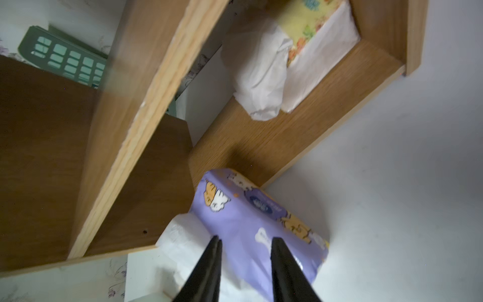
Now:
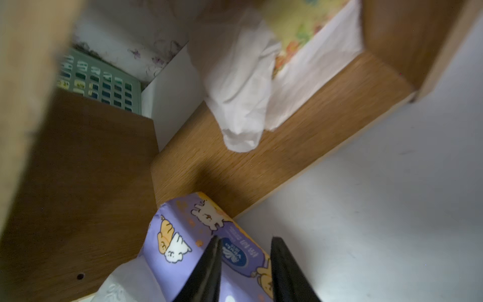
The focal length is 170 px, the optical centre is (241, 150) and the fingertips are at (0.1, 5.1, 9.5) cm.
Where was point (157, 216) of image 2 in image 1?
[203, 180]
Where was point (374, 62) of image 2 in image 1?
[369, 48]
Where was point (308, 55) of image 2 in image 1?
[314, 47]
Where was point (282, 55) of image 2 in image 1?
[294, 49]
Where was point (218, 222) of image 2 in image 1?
[248, 187]
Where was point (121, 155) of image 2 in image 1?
[165, 148]
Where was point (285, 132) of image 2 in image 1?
[300, 113]
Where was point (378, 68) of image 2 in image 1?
[373, 51]
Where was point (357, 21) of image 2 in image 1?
[350, 17]
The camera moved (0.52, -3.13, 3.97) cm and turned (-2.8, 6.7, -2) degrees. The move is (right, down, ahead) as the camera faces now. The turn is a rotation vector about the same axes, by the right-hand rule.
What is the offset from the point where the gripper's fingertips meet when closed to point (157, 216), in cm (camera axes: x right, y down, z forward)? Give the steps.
Same point in image 1: (203, 180)
Lens distortion: small
Corrected for the turn = (203, 180) rotated by (2.8, -6.7, 2) degrees = (181, 171)
Disparity in y = 171 - 216 = -45 px
Pixels from centre = 171 - 150 = 21 px
Depth = (focal length * move down - pixels from centre * move ahead) / disparity = (170 * (-3.13) - 21 * 3.97) / (-45) = (-532.1 - 83.37) / (-45) = -615.47 / (-45) = 13.7 cm
Right of the camera: about -6.8 cm
Down from the camera: about 5.0 cm
From the fingertips = (right, down, depth) - fingertips = (-6.8, 5.0, 13.7) - (0.1, 5.1, 9.5) = (-6.9, -0.1, 4.2) cm
Between the fingers? no
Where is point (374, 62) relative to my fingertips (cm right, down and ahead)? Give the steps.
Same point in image 1: (369, 48)
Lens distortion: small
Corrected for the turn = (369, 48) rotated by (2.8, -6.7, 2) degrees = (347, 49)
Disparity in x = 347 - 374 = -27 px
Pixels from centre = 347 - 241 = 106 px
Depth = (focal length * move right - pixels from centre * move ahead) / disparity = (170 * 0.52 - 106 * 3.97) / (-27) = (88.4 - 420.82) / (-27) = -332.42 / (-27) = 12.3 cm
Right of the camera: about 9.7 cm
Down from the camera: about -5.9 cm
From the fingertips = (right, down, depth) - fingertips = (9.7, -5.9, 12.3) - (0.1, 5.1, 9.5) = (9.6, -11.0, 2.8) cm
Between the fingers? no
